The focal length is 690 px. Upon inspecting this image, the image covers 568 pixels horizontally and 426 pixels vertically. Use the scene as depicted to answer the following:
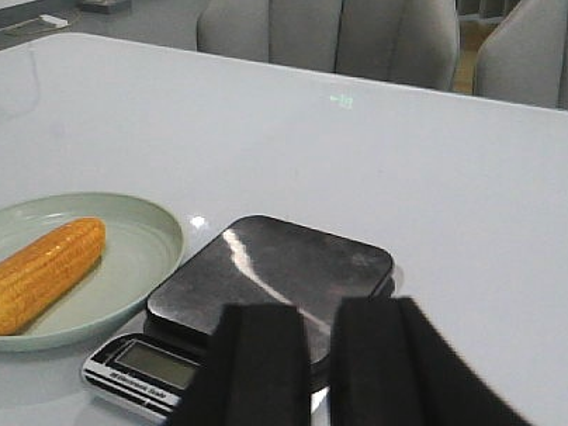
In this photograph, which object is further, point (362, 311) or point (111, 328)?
point (111, 328)

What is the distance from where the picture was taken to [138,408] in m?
0.41

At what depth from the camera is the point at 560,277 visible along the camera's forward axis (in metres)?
0.55

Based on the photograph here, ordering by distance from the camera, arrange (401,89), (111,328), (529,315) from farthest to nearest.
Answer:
(401,89)
(529,315)
(111,328)

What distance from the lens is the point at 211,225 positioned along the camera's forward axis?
0.63m

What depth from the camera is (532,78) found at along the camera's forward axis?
1083mm

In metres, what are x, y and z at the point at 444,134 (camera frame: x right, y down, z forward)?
(0.189, -0.092, 0.801)

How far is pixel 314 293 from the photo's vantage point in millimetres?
476

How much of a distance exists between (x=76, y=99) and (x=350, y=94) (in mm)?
364

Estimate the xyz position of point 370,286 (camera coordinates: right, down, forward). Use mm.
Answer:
(60, 50, 481)

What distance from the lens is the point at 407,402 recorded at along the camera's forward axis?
0.09 meters

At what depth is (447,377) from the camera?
0.09 metres

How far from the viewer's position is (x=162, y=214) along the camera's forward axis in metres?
0.59

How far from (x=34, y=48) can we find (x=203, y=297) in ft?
2.63

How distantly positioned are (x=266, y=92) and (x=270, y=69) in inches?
3.76

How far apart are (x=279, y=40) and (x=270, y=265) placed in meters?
0.86

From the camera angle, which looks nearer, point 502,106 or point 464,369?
point 464,369

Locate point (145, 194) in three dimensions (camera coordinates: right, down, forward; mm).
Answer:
(-135, -18, 682)

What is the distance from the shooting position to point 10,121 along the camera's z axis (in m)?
0.85

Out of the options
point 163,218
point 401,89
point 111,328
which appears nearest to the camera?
point 111,328

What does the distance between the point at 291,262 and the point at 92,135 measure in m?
0.40

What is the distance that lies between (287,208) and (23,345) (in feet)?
0.90
